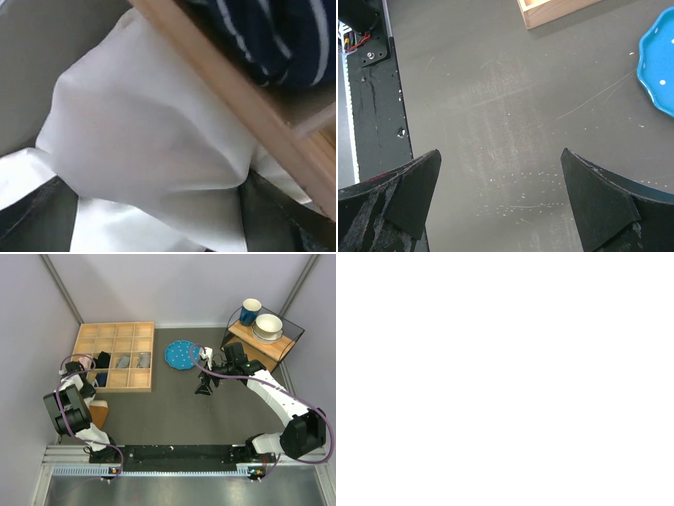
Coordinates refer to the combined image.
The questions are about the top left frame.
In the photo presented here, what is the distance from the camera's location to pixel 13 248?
0.086 meters

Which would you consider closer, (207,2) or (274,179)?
(207,2)

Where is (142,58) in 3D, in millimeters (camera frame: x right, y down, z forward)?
(-8, -19, 116)

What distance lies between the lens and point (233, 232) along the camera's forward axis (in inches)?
5.28

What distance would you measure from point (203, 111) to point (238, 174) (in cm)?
2.2

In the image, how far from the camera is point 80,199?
13.9 cm

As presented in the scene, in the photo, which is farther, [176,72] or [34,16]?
[34,16]

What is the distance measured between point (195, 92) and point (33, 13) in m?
0.070

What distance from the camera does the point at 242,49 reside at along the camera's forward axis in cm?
8.1

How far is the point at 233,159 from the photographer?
0.392ft

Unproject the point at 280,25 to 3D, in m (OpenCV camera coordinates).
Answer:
(0.020, -0.018, 0.074)

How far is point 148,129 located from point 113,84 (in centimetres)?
1.7

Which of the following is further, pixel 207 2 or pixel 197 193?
pixel 197 193

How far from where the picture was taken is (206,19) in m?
0.086

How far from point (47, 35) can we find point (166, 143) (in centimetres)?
6.4

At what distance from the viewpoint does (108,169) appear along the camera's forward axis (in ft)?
0.415

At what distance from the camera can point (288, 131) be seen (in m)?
0.093
